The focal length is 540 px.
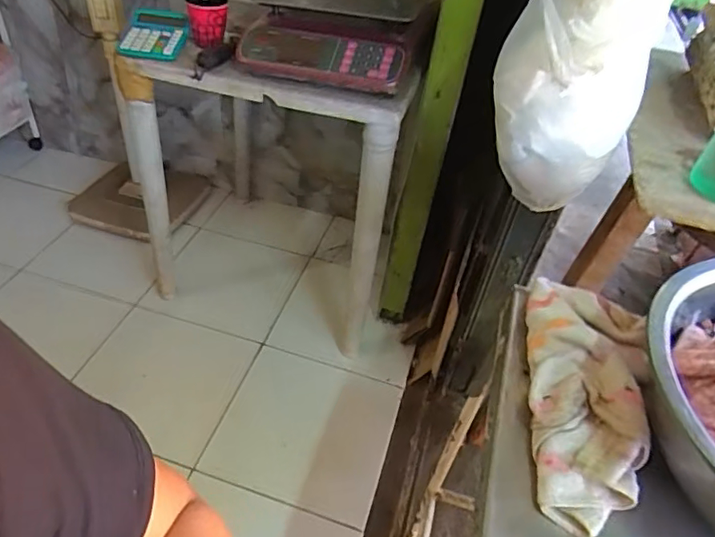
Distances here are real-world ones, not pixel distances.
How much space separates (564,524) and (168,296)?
1.195m

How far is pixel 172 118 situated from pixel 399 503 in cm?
131.3

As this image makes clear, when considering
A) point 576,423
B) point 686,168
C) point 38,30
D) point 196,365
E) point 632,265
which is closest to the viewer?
point 576,423

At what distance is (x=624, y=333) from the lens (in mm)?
642

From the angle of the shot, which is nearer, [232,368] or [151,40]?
[151,40]

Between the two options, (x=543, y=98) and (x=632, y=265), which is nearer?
(x=543, y=98)

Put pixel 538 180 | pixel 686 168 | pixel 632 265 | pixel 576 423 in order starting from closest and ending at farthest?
pixel 576 423, pixel 686 168, pixel 538 180, pixel 632 265

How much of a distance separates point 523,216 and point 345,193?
0.709 meters

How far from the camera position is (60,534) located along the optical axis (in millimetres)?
219

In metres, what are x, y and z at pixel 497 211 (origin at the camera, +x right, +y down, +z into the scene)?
(0.261, -0.105, 1.058)

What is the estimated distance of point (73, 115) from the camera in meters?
1.804

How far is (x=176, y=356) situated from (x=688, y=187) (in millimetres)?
1143

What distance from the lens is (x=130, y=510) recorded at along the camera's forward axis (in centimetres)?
26.5

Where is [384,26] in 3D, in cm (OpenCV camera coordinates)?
(4.4, -43.9, 101.6)

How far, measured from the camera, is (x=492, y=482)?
0.506 m

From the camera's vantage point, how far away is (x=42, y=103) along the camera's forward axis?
5.884ft

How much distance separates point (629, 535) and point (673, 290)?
244mm

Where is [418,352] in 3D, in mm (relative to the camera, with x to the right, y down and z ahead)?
(153, 219, 1404)

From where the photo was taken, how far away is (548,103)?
2.372ft

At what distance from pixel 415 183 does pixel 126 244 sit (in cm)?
95.9

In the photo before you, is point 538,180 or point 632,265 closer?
point 538,180

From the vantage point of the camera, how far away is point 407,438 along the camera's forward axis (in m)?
1.256

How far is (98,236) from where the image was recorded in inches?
65.27
